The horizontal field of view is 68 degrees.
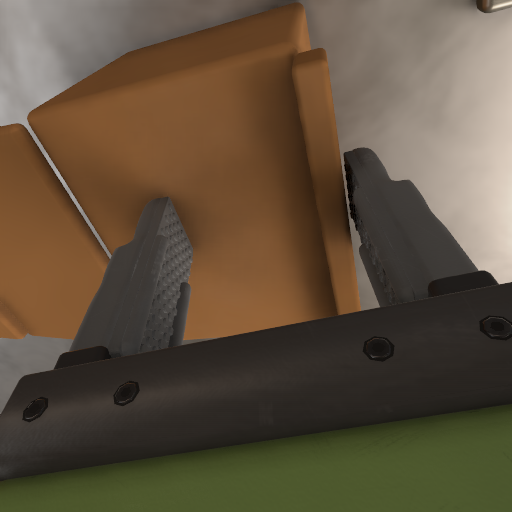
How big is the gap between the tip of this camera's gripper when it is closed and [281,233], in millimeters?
14

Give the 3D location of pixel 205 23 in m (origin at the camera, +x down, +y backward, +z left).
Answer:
(-0.121, -0.198, 0.026)

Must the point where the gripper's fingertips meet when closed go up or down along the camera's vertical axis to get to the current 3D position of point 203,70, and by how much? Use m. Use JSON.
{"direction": "up", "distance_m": 0.038}

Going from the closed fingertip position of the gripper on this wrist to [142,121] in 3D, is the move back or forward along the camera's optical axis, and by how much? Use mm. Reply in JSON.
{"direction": "back", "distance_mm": 21}

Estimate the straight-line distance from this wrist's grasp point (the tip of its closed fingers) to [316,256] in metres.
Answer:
0.03

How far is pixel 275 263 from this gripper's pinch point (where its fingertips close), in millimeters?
27

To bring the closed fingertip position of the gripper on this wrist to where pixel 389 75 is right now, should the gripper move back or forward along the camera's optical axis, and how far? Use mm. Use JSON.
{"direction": "forward", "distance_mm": 51}

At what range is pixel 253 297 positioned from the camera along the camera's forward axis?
180 millimetres

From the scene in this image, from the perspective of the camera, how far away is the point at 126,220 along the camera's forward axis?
0.16 metres

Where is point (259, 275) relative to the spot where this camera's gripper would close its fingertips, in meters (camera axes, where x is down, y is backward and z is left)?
(0.029, -0.018, 0.001)

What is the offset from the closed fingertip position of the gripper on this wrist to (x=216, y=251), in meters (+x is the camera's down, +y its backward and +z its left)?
(0.018, -0.012, 0.019)

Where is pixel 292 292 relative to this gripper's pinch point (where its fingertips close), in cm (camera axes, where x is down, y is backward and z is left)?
(3.7, -2.2, -1.4)

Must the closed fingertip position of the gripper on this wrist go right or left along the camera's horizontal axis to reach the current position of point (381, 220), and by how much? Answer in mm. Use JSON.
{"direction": "right", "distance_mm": 31}

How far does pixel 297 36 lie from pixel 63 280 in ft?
0.50

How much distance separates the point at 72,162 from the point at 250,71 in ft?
0.25

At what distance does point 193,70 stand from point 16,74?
0.17 meters

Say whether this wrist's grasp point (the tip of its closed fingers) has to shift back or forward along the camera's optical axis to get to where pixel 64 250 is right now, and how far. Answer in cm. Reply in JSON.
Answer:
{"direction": "forward", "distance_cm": 2.0}

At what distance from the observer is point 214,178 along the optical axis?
0.465ft

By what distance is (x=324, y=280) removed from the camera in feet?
0.55

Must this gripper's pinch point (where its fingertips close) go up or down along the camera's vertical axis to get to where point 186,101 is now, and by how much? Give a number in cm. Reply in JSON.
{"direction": "up", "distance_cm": 3.0}
